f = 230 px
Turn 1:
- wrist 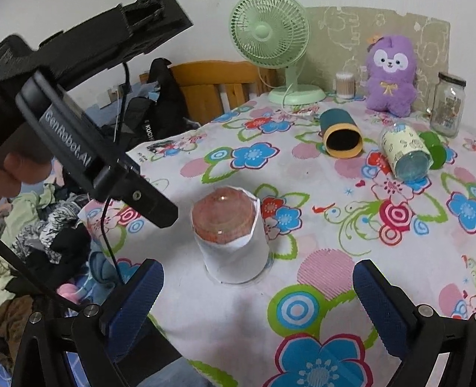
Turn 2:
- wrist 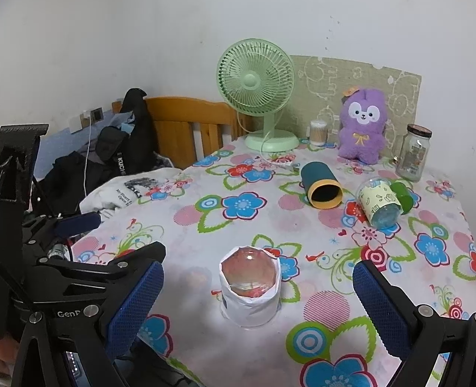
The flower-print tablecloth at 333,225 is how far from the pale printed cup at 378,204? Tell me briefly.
About 8.6 centimeters.

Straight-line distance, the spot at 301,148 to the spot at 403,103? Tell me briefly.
About 36.0 centimeters.

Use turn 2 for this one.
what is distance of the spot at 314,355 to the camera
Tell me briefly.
The spot at 314,355 sits about 19.2 centimeters away.

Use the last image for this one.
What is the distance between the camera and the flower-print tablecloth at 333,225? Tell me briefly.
37.1 centimeters.

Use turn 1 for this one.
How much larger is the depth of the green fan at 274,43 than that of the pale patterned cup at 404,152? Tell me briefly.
Just about 21.8 centimeters.

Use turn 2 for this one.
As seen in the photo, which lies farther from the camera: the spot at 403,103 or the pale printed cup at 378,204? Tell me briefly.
The spot at 403,103, by depth.

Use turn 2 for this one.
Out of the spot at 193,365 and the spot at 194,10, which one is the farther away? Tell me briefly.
The more distant is the spot at 194,10.

